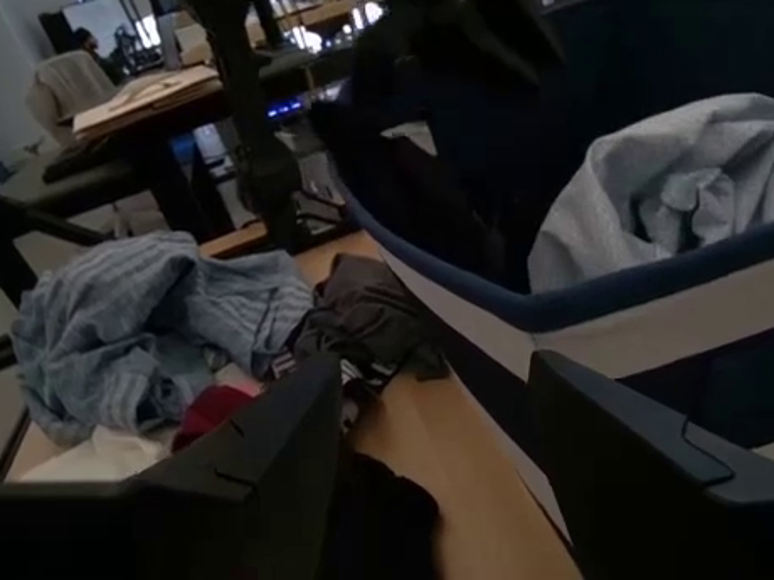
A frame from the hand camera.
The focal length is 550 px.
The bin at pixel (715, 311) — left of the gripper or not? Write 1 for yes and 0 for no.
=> 0
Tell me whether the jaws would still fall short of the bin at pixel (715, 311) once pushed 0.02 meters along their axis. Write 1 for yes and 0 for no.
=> 1
